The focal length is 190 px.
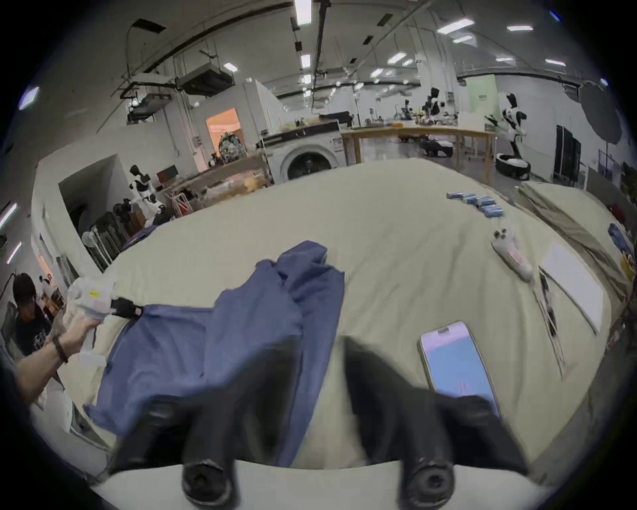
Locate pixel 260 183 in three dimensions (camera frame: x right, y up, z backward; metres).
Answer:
(-0.561, 0.695, -1.691)

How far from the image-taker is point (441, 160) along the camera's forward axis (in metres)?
2.959

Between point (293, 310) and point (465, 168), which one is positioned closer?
point (293, 310)

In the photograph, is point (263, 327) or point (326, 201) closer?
point (263, 327)

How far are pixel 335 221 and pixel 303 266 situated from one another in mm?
193

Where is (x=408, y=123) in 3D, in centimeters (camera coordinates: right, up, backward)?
(80.2, 117.1, -129.1)

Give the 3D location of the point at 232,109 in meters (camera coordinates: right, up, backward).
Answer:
(-2.762, 4.645, -4.437)

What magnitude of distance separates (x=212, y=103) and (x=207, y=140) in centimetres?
131.0

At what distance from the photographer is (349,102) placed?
5812mm

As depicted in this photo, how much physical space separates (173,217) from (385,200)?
4.143m

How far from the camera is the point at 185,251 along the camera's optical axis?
0.549 metres

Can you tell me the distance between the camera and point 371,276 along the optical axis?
0.995 ft

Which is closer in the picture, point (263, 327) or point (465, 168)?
point (263, 327)

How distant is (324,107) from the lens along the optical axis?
6040mm

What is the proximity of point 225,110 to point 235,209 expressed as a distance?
20.509 ft

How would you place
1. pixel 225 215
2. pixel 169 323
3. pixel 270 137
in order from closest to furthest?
pixel 169 323, pixel 225 215, pixel 270 137

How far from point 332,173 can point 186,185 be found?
1.386 meters

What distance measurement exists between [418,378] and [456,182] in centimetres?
67.5

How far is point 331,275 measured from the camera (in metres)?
0.312

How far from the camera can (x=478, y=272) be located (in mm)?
243

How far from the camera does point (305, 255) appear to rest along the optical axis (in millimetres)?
346

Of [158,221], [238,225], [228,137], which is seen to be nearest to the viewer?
[238,225]

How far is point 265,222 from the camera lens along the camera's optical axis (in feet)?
1.865
